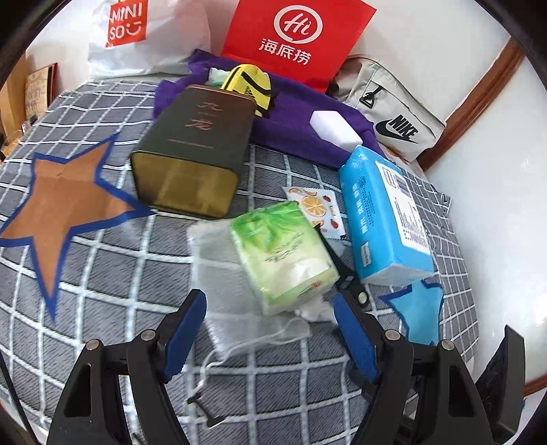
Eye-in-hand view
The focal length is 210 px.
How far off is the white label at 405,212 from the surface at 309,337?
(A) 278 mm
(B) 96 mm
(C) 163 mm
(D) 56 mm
(C)
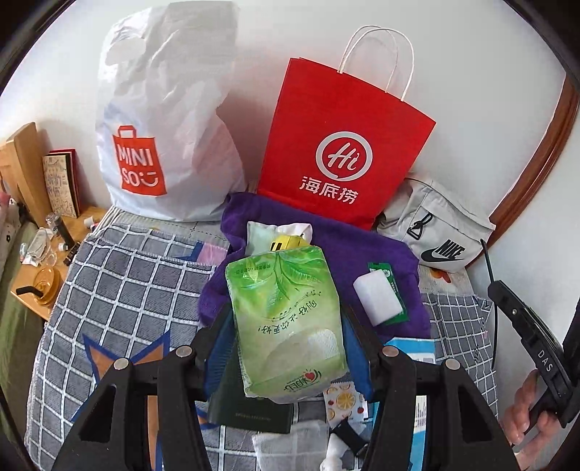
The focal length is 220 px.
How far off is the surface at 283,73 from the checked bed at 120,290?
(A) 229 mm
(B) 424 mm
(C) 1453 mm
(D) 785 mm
(B)
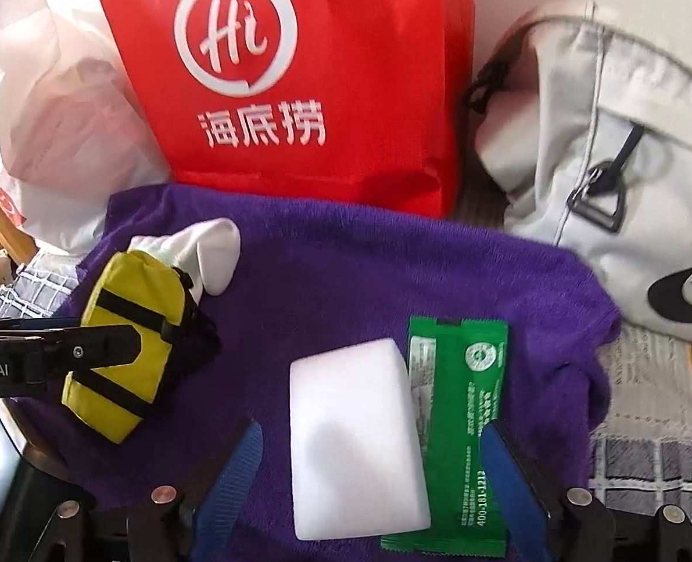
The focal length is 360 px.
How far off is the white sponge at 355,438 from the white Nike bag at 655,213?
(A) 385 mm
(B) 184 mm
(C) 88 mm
(B)
